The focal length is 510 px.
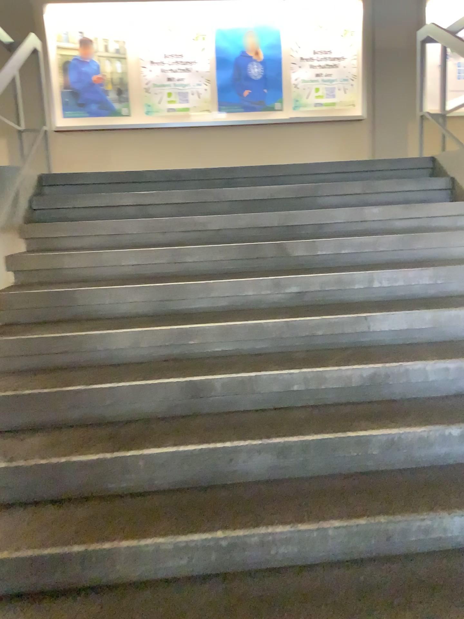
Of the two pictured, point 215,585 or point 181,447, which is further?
point 181,447

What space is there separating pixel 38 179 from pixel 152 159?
81cm

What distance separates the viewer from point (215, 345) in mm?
2350

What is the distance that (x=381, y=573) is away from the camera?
1627mm

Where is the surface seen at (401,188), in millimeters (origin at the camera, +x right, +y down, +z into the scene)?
(1133, -759, 3416)

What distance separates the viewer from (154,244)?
120 inches

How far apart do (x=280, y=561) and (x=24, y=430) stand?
1128 mm

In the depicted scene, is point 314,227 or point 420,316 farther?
point 314,227

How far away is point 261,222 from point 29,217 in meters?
1.44

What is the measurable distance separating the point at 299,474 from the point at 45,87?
10.0ft

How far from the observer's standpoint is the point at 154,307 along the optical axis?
254 centimetres

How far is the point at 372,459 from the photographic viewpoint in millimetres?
1935

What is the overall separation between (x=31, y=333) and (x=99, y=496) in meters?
0.89

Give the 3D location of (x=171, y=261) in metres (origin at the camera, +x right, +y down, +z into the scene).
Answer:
(-0.33, -0.23, 2.87)

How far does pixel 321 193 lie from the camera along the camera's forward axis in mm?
3369

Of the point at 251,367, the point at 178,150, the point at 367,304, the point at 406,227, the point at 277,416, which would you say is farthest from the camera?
the point at 178,150

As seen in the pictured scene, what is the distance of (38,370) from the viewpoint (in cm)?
228

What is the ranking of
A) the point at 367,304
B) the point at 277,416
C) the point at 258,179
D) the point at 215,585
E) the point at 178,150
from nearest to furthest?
the point at 215,585 < the point at 277,416 < the point at 367,304 < the point at 258,179 < the point at 178,150

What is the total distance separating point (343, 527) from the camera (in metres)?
1.66

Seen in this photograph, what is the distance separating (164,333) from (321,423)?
835 millimetres

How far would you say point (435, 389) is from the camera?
219cm

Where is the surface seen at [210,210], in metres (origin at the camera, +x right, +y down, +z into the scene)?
(-0.13, -0.60, 3.33)
